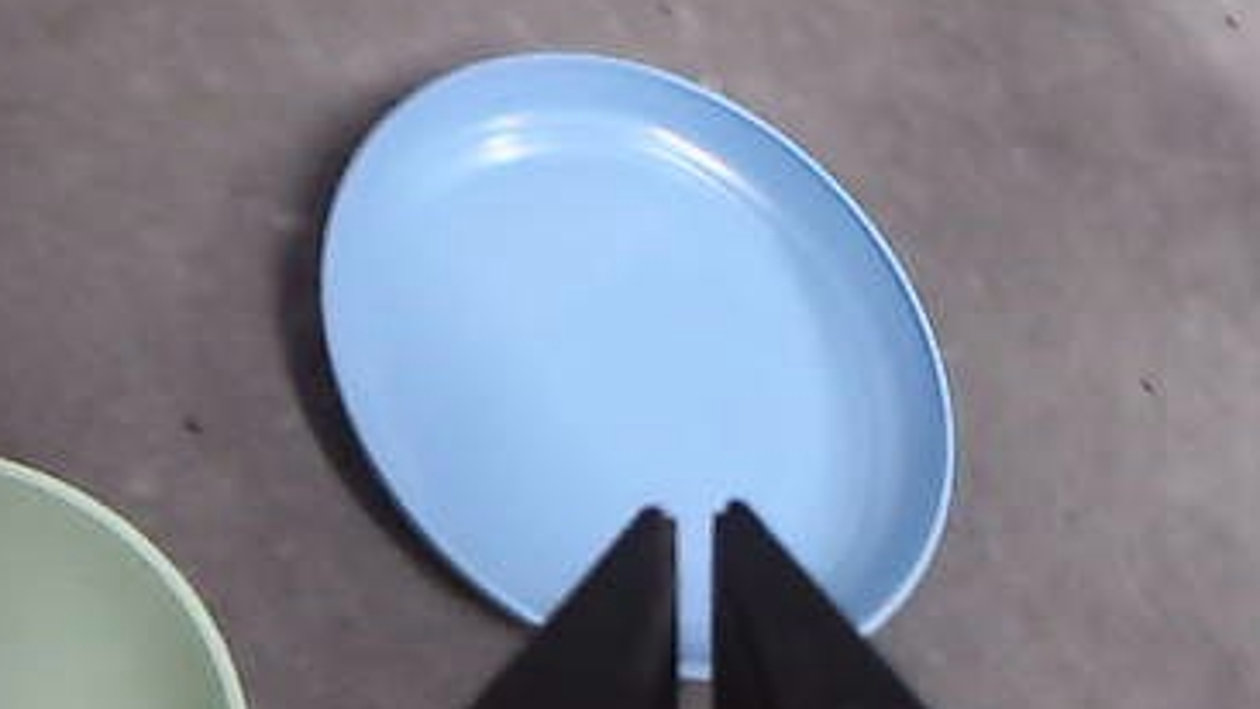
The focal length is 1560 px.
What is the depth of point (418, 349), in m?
0.426
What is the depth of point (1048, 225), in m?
0.606
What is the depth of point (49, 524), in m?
0.317
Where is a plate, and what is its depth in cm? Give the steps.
Position in the image: (607, 297)
Edge pixels: (324, 249), (950, 471)
Apparent size = sqrt((950 - 324)^2 + (471 - 249)^2) = 664 px
True size ≈ 19.7 cm
Distance = focal length * true size / apparent size = 1560 * 19.7 / 664 = 46.3 cm
